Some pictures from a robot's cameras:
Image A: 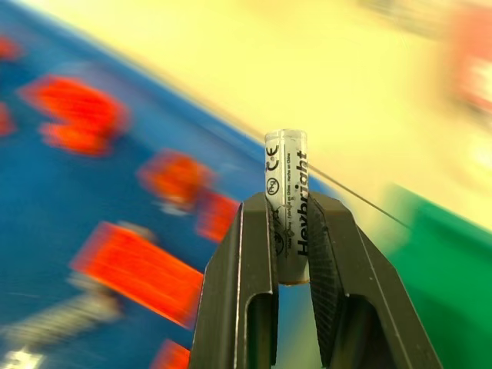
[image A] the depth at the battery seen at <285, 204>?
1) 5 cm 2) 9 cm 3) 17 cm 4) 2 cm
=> 2
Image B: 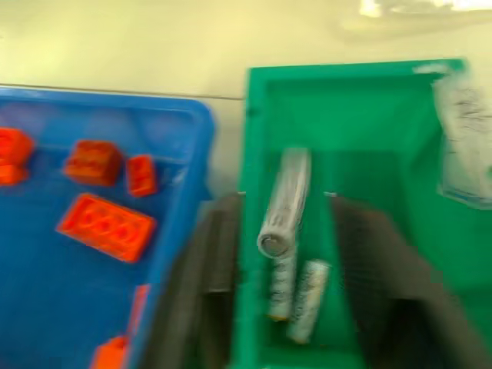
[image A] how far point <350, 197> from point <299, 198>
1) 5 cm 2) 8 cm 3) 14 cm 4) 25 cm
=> 3
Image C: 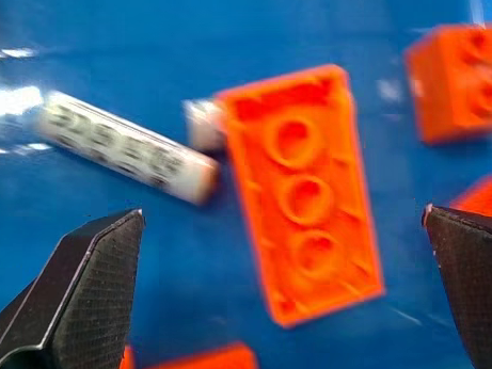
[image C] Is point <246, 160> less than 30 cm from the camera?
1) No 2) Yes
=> 2
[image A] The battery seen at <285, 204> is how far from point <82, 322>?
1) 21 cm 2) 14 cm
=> 2
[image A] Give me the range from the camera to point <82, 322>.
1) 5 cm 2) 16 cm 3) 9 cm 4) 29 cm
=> 2
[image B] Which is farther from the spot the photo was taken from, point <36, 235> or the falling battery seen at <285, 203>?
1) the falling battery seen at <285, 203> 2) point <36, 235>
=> 2
